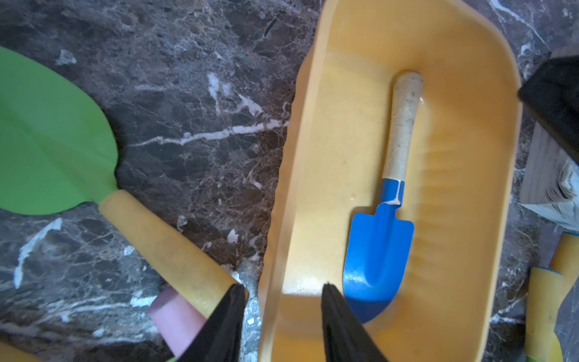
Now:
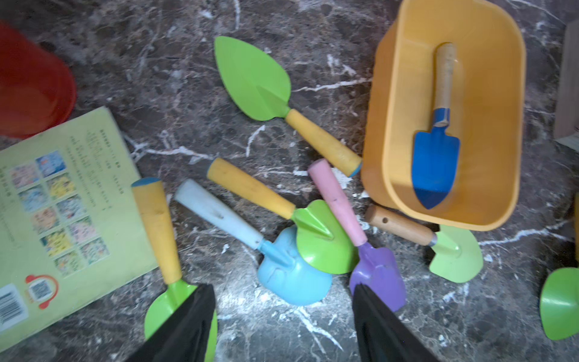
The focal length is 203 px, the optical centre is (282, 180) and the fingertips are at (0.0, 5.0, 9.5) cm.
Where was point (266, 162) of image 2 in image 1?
[67, 291]
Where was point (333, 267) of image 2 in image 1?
out of view
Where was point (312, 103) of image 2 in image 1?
[173, 169]
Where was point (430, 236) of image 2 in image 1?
out of view
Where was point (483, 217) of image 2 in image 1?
out of view
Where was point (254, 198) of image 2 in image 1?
out of view
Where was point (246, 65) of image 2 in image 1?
out of view
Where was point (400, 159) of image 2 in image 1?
[326, 253]
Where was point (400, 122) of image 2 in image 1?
[330, 195]
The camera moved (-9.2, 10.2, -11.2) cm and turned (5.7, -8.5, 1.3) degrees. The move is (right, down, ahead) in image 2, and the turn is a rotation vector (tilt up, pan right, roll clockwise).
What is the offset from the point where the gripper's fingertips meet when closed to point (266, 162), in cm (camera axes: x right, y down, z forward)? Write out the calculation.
Same point in image 1: (67, 291)
Lens distortion: small
Corrected for the turn = (67, 291) rotated by (-5.7, 8.5, -1.3) degrees = (115, 306)
Parallax in x = 115 - 266 = -151 px
Pixels from centre = 115 - 282 = -167 px
Depth = (focal length * move right - pixels from centre * move ahead) / parallax = (203 * (-9.2) - (-167) * (-11.2)) / (-151) = (-1867.6 - 1870.4) / (-151) = -3738 / (-151) = 24.8 cm
Right of the camera = (x - centre x) * depth / focal length = (266 - 282) * 24.8 / 203 = -2.0 cm
Down from the camera = (y - centre y) * depth / focal length = (162 - 180) * 24.8 / 203 = -2.2 cm
From the fingertips = (right, down, depth) - fingertips = (-2.0, -2.2, 24.8) - (0.0, 5.0, 9.5) = (-2.0, -7.2, 15.3) cm
Would closing now pinch that exact spot? no
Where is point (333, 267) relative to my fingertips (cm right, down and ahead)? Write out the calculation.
Same point in image 1: out of view, so can't triangulate
Depth by eye ≈ 23.1 cm
Right of the camera ≈ 5.9 cm
Down from the camera ≈ 9.3 cm
From the fingertips = (right, down, depth) - fingertips = (5.9, 9.3, 23.1) - (0.0, 5.0, 9.5) = (5.9, 4.3, 13.6) cm
Would closing now pinch that exact spot? no
